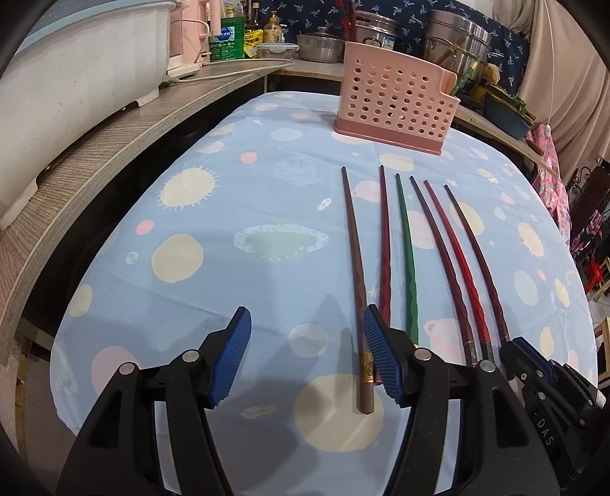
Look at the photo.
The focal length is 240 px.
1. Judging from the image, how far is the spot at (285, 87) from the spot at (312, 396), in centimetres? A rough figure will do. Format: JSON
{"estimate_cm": 72}
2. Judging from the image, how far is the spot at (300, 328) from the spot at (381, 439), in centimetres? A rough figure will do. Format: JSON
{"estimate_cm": 9}
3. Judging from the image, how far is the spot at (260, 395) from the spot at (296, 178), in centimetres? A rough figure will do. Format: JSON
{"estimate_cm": 20}
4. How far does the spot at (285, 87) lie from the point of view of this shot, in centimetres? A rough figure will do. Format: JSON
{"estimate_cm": 57}
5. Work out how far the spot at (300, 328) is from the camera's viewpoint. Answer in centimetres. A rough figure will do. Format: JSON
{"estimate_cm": 14}
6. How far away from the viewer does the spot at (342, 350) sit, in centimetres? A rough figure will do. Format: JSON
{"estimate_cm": 14}
